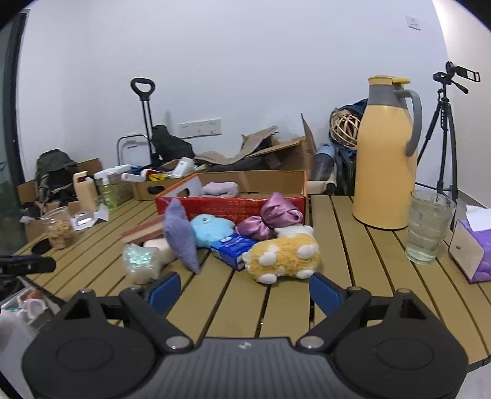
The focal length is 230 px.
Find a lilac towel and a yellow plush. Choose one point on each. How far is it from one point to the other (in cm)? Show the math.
Lilac towel: pixel (221, 188), depth ≈ 62.0 cm
Yellow plush: pixel (285, 254), depth ≈ 29.2 cm
Offset in the image plane ≈ 17.9 cm
Depth offset = 62.0 - 29.2 = 32.8 cm
Total distance = √(offset in the image plane² + depth offset²) = √(17.9² + 32.8²) = 37.4 cm
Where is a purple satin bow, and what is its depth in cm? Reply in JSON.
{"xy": [270, 218], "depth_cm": 37.2}
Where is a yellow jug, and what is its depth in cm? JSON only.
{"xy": [386, 160], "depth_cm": 36.0}
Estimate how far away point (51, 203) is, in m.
0.869
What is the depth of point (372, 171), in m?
0.393
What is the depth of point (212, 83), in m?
1.070
